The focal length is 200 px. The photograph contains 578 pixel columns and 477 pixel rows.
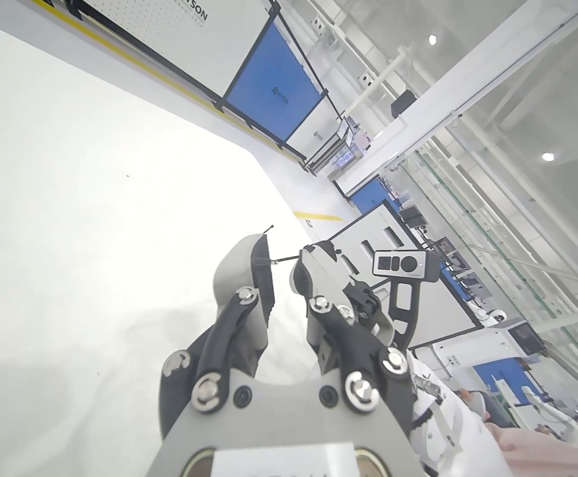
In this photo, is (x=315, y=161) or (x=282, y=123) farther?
(x=315, y=161)

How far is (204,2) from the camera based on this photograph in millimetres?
1378

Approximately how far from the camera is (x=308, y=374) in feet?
0.949

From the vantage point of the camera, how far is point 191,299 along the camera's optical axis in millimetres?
238

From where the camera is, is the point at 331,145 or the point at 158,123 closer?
the point at 158,123

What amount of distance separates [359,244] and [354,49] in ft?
14.405

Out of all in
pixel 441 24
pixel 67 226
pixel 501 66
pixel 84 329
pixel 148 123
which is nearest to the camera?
pixel 84 329

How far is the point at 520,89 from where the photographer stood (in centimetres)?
250.7

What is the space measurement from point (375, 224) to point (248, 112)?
190.6cm

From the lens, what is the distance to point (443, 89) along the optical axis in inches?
90.75

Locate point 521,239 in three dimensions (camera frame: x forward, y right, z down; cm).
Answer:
(311.3, 370.7, -4.3)

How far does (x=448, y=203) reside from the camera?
3.438 metres

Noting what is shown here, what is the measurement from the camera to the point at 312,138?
2.655m

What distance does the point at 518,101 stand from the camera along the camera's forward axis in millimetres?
2619

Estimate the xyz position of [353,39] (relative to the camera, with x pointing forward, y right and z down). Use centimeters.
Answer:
(365.6, 129.5, -366.3)

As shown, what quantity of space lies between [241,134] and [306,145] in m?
1.050

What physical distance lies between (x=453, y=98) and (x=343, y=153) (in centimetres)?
126.7
